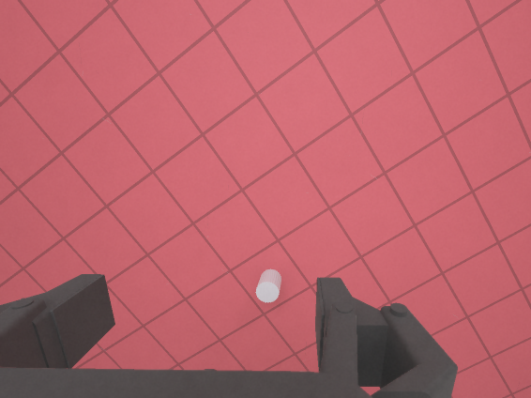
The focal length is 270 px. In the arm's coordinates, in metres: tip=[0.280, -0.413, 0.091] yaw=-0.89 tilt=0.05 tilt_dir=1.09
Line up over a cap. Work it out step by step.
Cap: pixel (268, 285)
Spot straight below the gripper: (268, 211)
Gap right in the picture ~ 0.002 m
Gap up in the picture ~ -0.062 m
Picture right, in the arm's axes = (cos(yaw), sin(yaw)) = (cos(-0.89), sin(-0.89)) = (0.629, -0.777)
Picture up, in the arm's axes = (-sin(yaw), cos(yaw)) = (0.777, 0.629)
Move = gap right * picture right + gap up * picture up = 0.002 * (0.629, -0.777) + (-0.062) * (0.777, 0.629) = (-0.047, -0.041) m
Goal = tip + move = (0.280, -0.413) + (-0.047, -0.041) = (0.233, -0.454) m
Distance to move = sqrt((-0.047)**2 + (-0.041)**2) = 0.062 m
Lined up before the move (within 0.02 m)? 0.062 >= 0.02, so no
